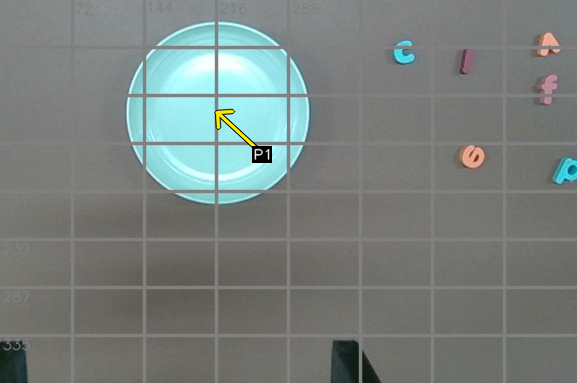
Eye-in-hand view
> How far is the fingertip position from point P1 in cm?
Approximately 42.8 centimetres.
